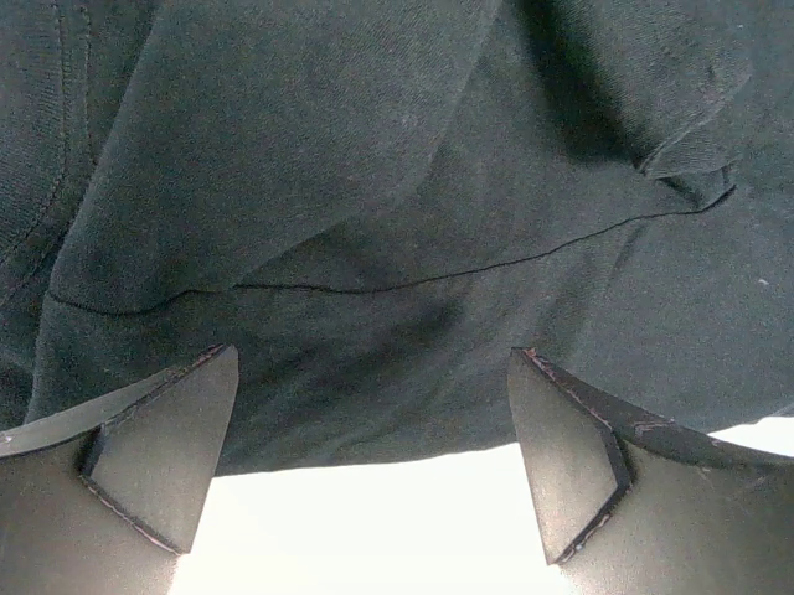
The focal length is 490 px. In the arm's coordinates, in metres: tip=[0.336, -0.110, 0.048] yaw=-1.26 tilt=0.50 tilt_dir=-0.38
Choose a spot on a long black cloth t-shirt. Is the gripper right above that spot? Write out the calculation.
Long black cloth t-shirt: pixel (379, 195)
Where the gripper would land: (347, 313)
Gap right in the picture ~ 0.009 m
Gap up in the picture ~ 0.044 m
Picture right, in the arm's axes = (cos(yaw), sin(yaw)) = (cos(-1.26), sin(-1.26)) = (0.306, -0.952)
Picture up, in the arm's axes = (-sin(yaw), cos(yaw)) = (0.952, 0.306)
Move = gap right * picture right + gap up * picture up = 0.009 * (0.306, -0.952) + 0.044 * (0.952, 0.306) = (0.045, 0.005) m
Target = tip + move = (0.336, -0.110) + (0.045, 0.005) = (0.381, -0.105) m
Length of the move = sqrt(0.045**2 + 0.005**2) = 0.045 m
Lined up (within 0.02 m)? 0.045 >= 0.02, so no
